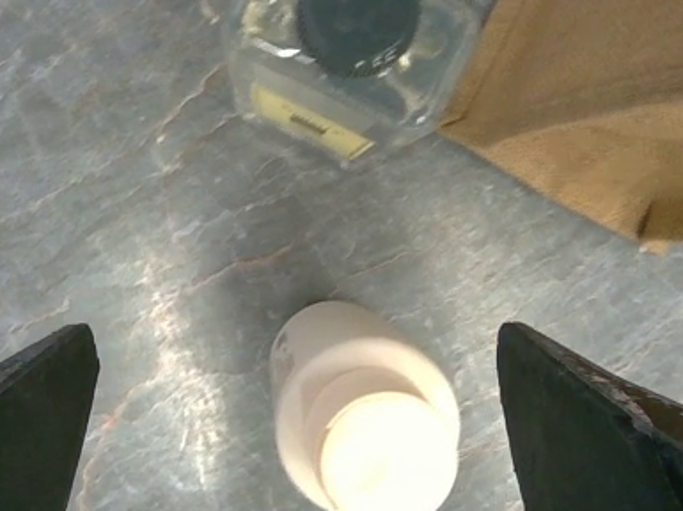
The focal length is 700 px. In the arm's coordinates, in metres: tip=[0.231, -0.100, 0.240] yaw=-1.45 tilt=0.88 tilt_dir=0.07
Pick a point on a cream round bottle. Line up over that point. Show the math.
Cream round bottle: at (364, 414)
Spot straight below the gripper: (271, 279)
Gap right in the image ≈ 0.027 m
Gap up in the image ≈ -0.036 m
Image right, in the arm's axes = (cos(yaw), sin(yaw)) = (cos(-1.45), sin(-1.45)) = (0.121, -0.993)
Image up, in the arm's axes = (-sin(yaw), cos(yaw)) = (0.993, 0.121)
Move = gap right * image right + gap up * image up = 0.027 * (0.121, -0.993) + (-0.036) * (0.993, 0.121) = (-0.032, -0.031) m
Goal = tip + move = (0.231, -0.100) + (-0.032, -0.031) = (0.199, -0.131) m
Length of the move = sqrt((-0.032)^2 + (-0.031)^2) = 0.045 m
Already lined up (within 0.02 m)? 0.045 >= 0.02, so no
